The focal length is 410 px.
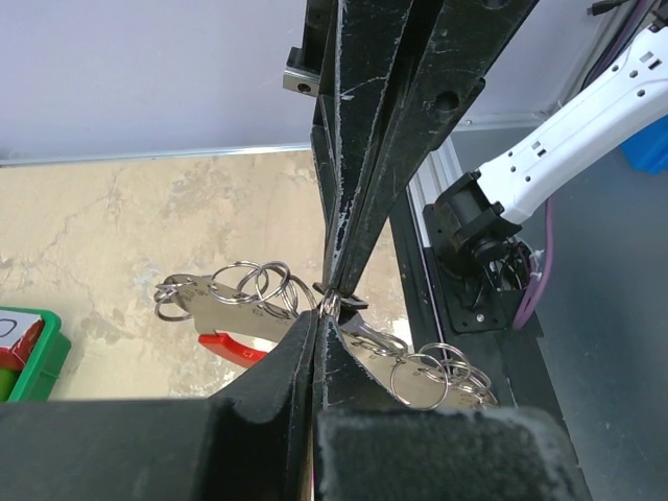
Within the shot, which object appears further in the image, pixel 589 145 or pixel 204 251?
pixel 204 251

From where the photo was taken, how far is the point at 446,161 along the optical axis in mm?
662

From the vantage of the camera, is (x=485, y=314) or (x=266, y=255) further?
(x=266, y=255)

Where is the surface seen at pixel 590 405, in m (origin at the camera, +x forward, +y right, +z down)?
(0.462, 0.287, 0.174)

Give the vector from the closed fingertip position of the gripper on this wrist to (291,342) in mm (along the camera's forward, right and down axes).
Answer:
(-38, -5, 0)

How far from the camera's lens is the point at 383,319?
0.523 meters

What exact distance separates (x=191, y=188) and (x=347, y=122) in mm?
554

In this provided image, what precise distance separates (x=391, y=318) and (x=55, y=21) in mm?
583

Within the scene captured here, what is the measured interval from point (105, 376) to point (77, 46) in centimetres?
44.4

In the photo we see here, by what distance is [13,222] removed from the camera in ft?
1.929

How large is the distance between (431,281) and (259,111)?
390mm

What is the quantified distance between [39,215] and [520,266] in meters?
0.697

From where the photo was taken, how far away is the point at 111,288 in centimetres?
53.7

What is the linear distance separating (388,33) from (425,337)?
0.442 metres

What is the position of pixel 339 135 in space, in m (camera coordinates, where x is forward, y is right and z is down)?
(0.131, 0.000, -0.038)

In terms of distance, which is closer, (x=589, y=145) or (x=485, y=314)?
(x=589, y=145)

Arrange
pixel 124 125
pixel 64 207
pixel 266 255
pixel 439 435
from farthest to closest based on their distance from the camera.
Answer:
pixel 124 125 → pixel 64 207 → pixel 266 255 → pixel 439 435

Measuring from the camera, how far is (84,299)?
1.731 feet

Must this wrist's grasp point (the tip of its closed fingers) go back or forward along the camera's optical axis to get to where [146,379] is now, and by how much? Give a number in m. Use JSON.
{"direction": "forward", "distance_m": 0.329}

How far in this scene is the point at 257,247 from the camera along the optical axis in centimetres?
57.4

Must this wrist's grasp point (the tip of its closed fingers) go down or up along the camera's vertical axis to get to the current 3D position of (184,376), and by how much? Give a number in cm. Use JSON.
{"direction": "down", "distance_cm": 12.1}

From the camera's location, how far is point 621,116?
341 millimetres

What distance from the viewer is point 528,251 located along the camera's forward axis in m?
0.568

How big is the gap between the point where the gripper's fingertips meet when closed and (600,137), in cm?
34.1

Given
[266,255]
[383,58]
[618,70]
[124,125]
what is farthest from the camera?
[124,125]

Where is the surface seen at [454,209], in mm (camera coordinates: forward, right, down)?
(452, 126, -50)

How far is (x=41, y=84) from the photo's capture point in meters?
0.592
